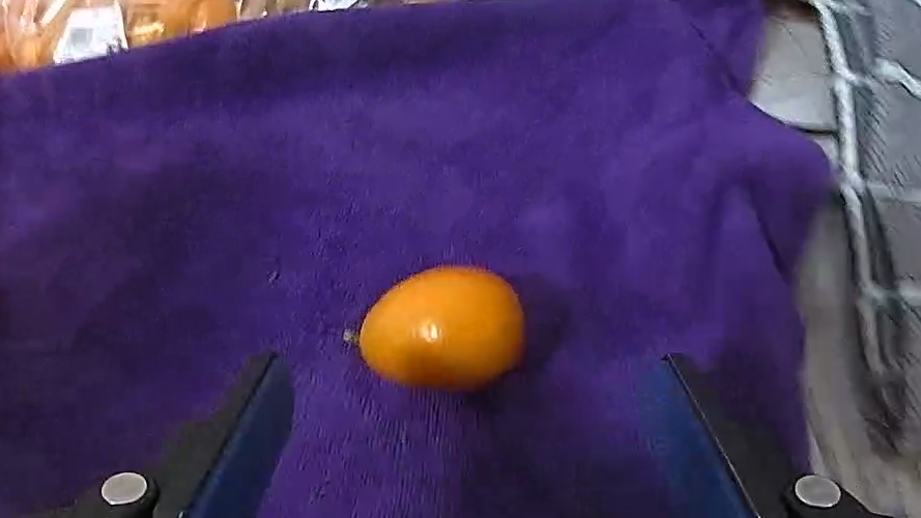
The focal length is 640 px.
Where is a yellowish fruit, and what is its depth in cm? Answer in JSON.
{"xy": [449, 326], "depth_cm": 15.0}
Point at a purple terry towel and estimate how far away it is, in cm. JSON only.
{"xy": [184, 209], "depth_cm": 22.7}
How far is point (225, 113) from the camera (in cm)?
25.9
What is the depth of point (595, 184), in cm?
20.4
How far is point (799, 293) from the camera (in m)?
0.175
